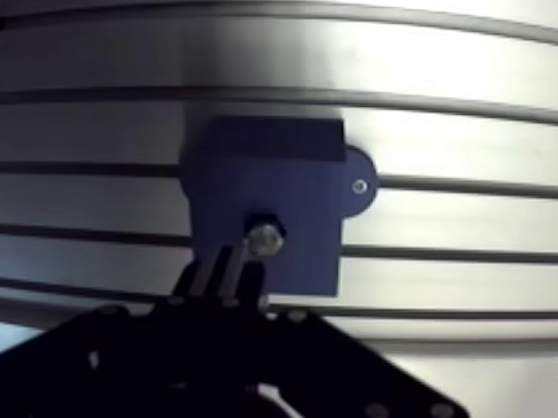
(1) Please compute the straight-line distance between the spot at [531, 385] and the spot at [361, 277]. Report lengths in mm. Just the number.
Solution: 174
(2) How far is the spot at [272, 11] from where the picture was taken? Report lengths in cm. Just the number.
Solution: 27.4
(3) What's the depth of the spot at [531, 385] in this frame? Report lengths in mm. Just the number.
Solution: 356
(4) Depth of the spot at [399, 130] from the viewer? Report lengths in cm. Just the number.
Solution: 29.1
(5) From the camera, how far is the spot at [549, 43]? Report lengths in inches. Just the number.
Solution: 10.1
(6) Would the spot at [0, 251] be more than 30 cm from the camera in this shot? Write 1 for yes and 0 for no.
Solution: 1
